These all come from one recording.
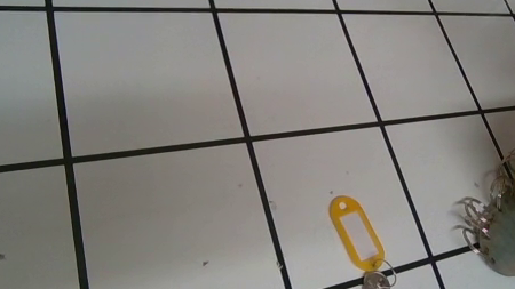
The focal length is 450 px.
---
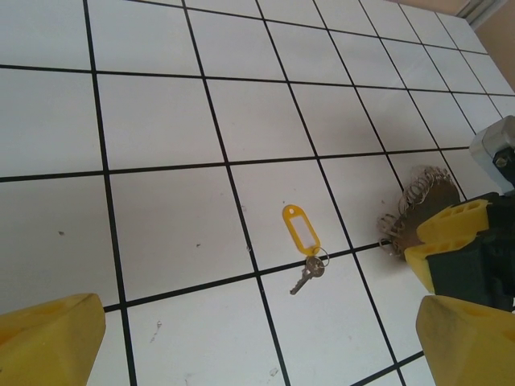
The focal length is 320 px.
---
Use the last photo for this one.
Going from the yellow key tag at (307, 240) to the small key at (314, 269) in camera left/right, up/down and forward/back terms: 0 inches to the right, 1 inch down and 0 inches back.
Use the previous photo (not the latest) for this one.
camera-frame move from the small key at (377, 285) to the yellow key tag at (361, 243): 0 inches to the left, 1 inch up and 0 inches forward
